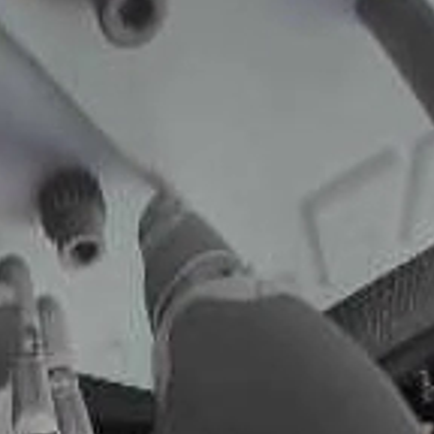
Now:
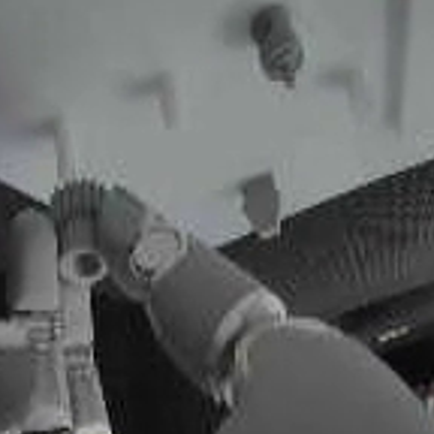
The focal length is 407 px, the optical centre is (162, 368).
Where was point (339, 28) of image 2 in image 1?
[281, 261]
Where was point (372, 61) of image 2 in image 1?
[304, 266]
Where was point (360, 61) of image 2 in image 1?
[297, 268]
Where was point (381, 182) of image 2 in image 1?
[327, 310]
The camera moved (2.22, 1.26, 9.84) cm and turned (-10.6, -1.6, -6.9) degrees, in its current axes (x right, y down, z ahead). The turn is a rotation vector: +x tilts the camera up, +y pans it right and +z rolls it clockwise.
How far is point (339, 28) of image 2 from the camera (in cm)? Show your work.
Same point in image 1: (281, 261)
Lens distortion: too large to triangulate
Estimated depth ~ 11.4 cm
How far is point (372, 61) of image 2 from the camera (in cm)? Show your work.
Same point in image 1: (304, 266)
Lens distortion: too large to triangulate
Estimated depth ~ 12.9 cm
